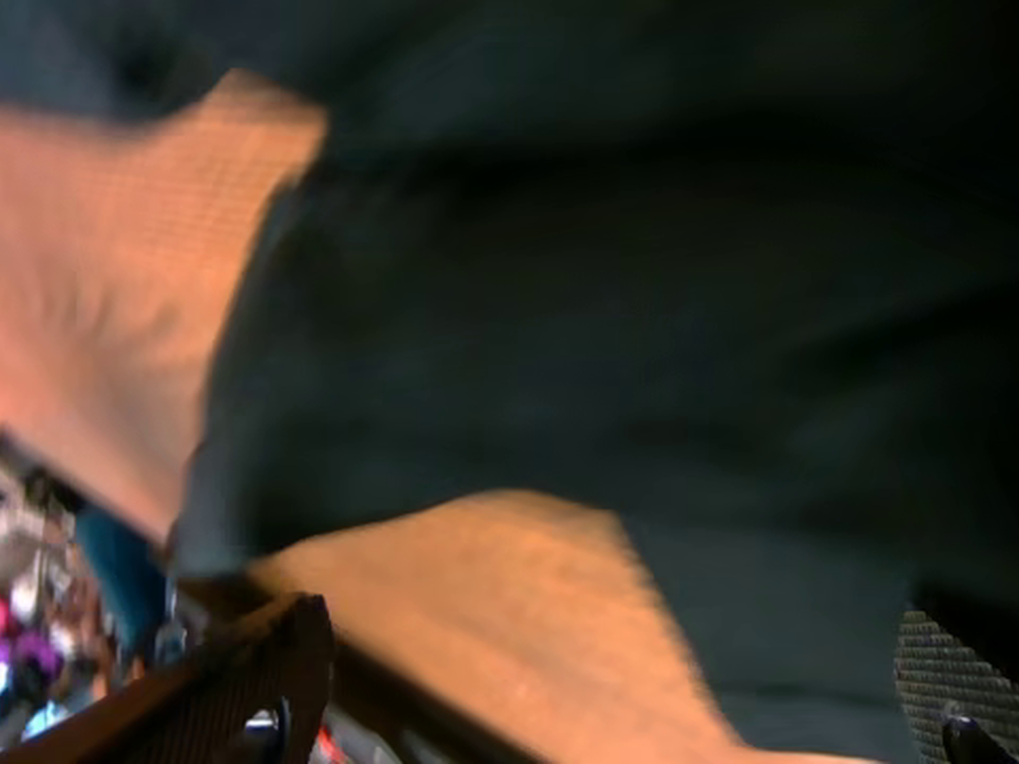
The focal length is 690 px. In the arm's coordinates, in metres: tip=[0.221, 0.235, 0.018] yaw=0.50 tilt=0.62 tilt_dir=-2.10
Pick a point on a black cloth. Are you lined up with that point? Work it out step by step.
Black cloth: pixel (731, 268)
Going straight down, the gripper lands at: (699, 501)
Offset right in the picture: about -0.001 m
Offset up in the picture: about 0.042 m
Picture right, in the arm's axes = (cos(yaw), sin(yaw)) = (cos(0.50), sin(0.50)) = (0.878, 0.479)
Picture up, in the arm's axes = (-sin(yaw), cos(yaw)) = (-0.479, 0.878)
Move = offset right * picture right + offset up * picture up = -0.001 * (0.878, 0.479) + 0.042 * (-0.479, 0.878) = (-0.021, 0.036) m
Target = tip + move = (0.221, 0.235) + (-0.021, 0.036) = (0.200, 0.271) m
Distance to move = sqrt((-0.021)^2 + 0.036^2) = 0.042 m
Lined up (within 0.02 m)? 0.042 >= 0.02, so no
